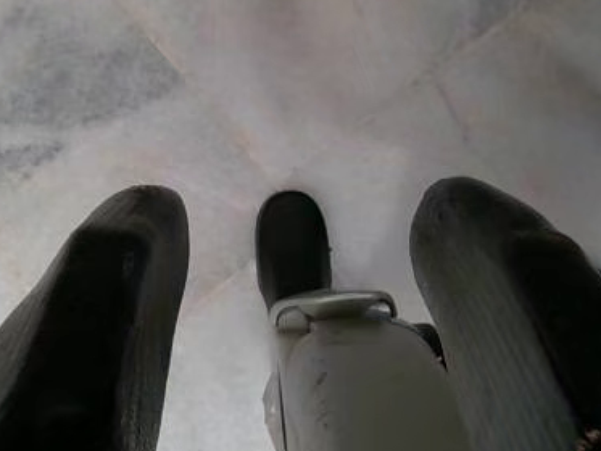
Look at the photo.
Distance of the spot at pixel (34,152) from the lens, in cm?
Estimated at 63.2 cm.
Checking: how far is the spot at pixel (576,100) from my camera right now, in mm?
675 mm, roughly.
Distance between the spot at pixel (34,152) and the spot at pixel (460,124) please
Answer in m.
Straight line: 0.426 m.
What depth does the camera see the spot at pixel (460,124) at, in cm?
The depth is 66.6 cm.
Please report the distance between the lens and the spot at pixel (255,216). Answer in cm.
Its depth is about 65.6 cm.
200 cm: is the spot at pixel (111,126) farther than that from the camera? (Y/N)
N
